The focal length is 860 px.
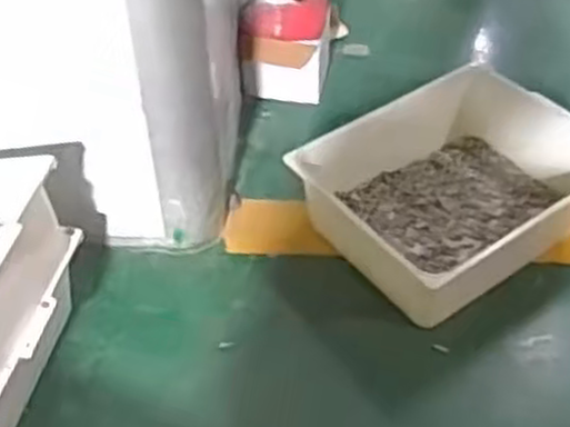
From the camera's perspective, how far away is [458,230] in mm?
1159

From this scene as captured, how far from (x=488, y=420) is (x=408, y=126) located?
44.2 cm

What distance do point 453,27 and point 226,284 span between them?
0.774 m

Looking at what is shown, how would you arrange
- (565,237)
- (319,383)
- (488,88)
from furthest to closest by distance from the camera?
(488,88) → (565,237) → (319,383)

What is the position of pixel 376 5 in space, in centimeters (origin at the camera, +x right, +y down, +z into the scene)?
(17.3, -39.5, 160.9)

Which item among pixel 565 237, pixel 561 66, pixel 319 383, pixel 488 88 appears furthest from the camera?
pixel 561 66

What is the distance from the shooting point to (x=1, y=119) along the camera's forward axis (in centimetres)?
106.2

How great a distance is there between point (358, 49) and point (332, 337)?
66.6 centimetres

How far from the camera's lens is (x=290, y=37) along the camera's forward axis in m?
1.327

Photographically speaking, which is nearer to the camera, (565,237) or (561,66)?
(565,237)

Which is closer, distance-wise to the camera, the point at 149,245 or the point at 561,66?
the point at 149,245

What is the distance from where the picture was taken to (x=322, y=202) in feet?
3.648

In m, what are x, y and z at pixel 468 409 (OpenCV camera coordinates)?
(0.208, 0.222, 0.982)

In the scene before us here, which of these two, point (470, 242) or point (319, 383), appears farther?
point (470, 242)

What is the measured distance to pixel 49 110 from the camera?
42.04 inches

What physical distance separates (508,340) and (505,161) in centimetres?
33.2

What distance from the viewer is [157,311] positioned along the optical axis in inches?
43.07

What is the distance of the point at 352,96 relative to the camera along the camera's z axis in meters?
1.381

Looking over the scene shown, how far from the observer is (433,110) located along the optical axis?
4.083ft

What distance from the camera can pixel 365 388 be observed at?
986 millimetres

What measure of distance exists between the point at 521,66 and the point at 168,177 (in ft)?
2.440

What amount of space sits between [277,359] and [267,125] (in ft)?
1.529

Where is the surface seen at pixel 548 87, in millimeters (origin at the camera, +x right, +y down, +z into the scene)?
(446, -213, 1439)
